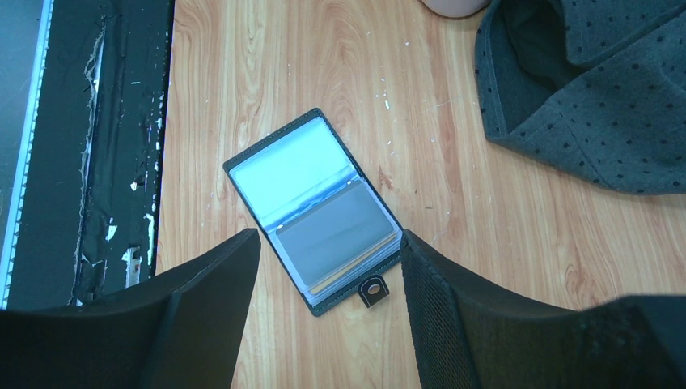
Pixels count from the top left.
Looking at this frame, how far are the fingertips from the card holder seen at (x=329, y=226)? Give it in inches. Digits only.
5.5

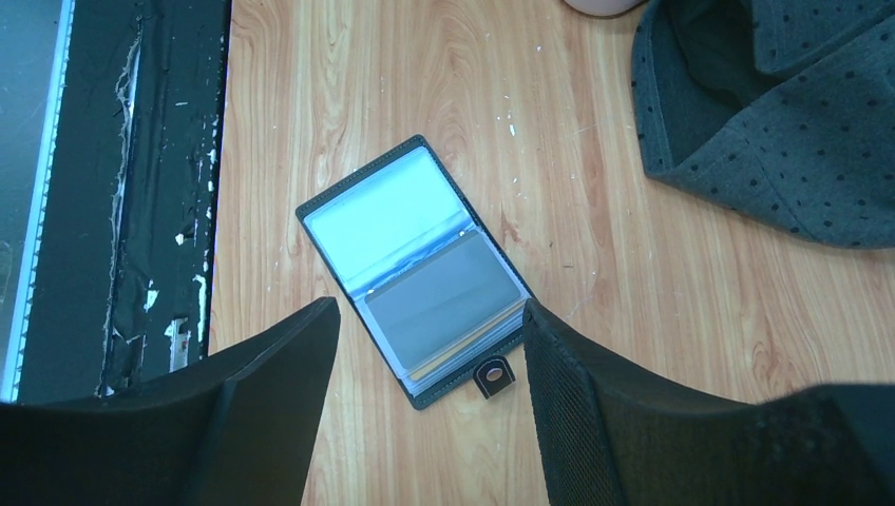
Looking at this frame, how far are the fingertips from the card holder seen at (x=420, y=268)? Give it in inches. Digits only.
5.6

